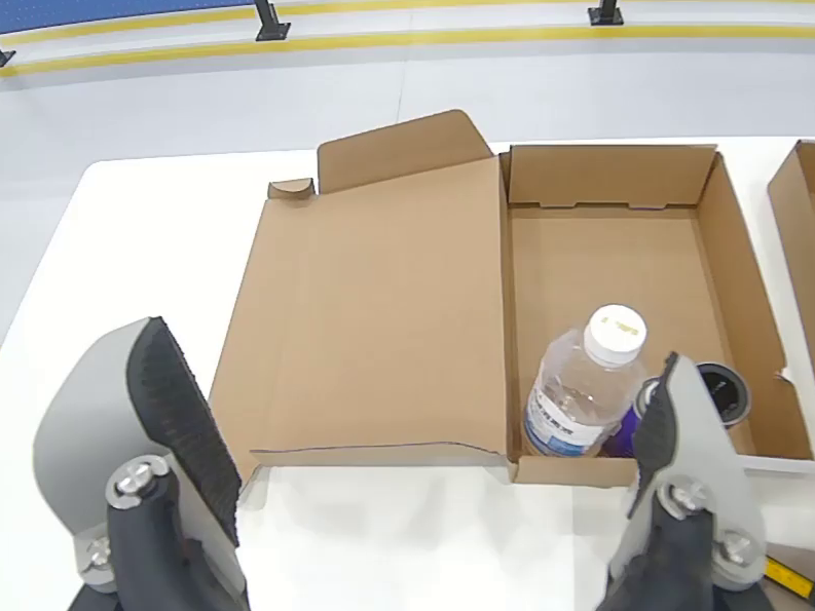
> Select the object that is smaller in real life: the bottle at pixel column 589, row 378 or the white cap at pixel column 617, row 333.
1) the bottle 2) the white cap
2
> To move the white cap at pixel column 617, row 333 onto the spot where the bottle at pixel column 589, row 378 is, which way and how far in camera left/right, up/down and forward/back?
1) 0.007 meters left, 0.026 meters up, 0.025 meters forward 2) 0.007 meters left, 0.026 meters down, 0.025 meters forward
2
